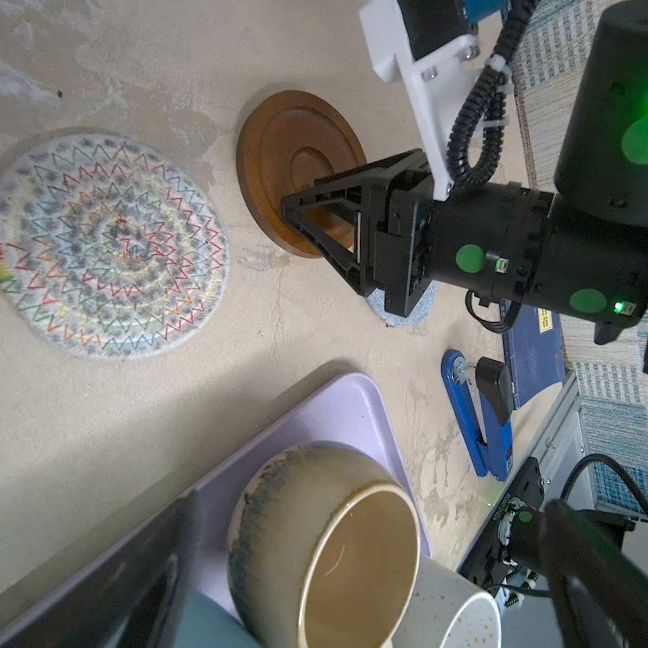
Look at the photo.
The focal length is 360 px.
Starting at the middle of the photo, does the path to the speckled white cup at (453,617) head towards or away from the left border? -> away from
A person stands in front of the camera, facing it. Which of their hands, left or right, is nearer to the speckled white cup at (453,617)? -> left
